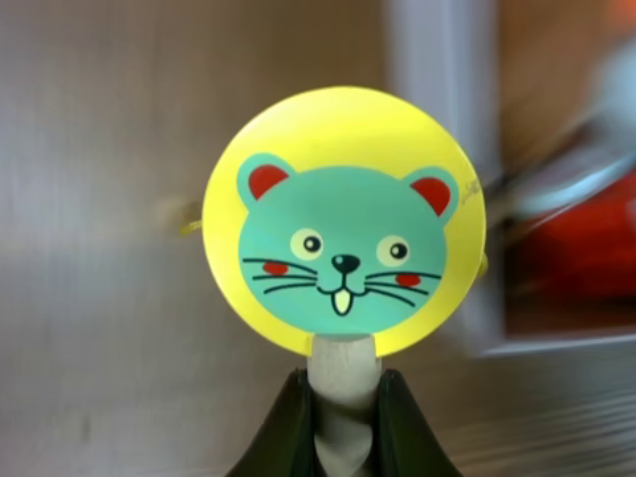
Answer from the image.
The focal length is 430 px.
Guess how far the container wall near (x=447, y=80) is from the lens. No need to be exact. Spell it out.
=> Twenty-three centimetres.
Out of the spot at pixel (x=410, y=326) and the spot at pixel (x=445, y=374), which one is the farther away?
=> The spot at pixel (x=445, y=374).
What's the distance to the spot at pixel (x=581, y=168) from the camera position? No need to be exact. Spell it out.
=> Nineteen centimetres.
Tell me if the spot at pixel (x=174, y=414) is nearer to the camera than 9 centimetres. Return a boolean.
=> False
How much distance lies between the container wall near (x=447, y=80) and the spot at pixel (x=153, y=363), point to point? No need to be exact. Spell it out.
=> Twenty-one centimetres.
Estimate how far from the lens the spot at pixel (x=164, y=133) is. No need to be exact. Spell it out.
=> Twenty-two centimetres.
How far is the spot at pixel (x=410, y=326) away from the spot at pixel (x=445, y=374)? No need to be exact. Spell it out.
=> Seventeen centimetres.
